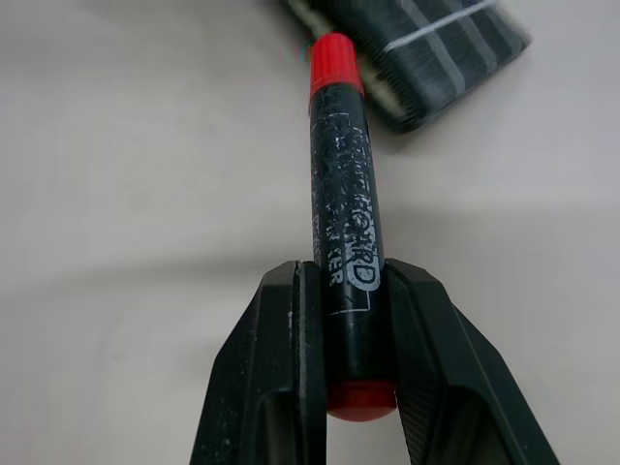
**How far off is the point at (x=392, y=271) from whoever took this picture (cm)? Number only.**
8.1

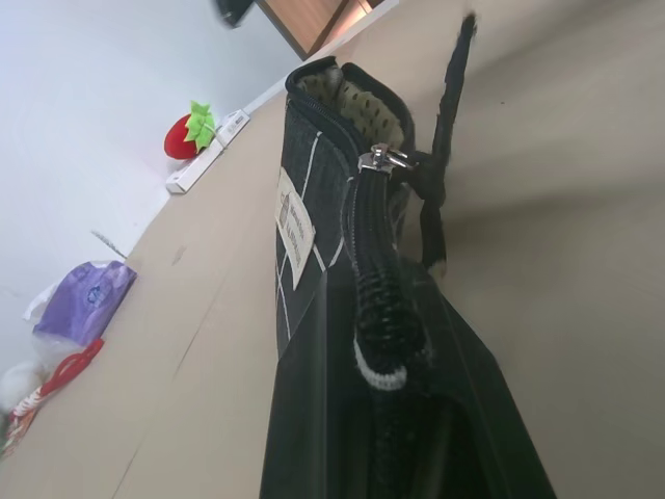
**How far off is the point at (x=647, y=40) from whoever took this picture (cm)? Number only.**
17.7

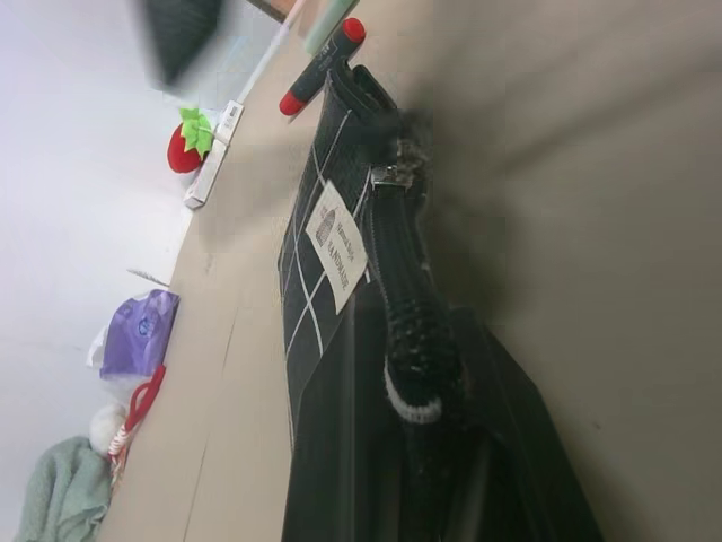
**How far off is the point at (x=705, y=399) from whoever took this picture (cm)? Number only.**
7.7

